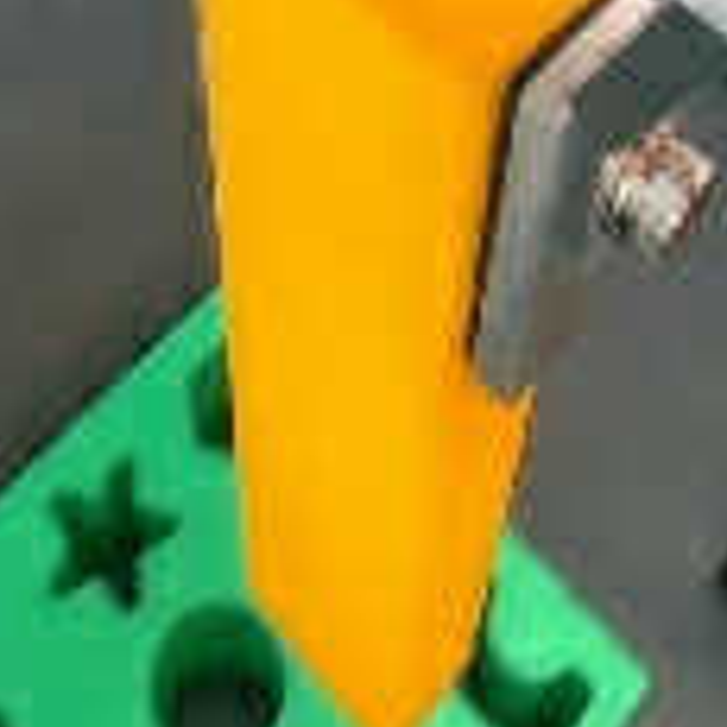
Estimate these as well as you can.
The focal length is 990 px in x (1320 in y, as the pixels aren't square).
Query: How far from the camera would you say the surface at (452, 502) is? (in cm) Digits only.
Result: 16.8
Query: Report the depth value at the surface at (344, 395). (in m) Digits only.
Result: 0.163
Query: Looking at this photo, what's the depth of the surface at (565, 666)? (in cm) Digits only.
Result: 38.2
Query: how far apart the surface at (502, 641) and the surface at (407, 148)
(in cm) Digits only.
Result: 28.7
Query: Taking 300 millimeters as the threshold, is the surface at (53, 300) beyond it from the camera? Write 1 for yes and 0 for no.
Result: 1
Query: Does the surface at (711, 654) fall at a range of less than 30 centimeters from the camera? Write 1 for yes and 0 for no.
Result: 0
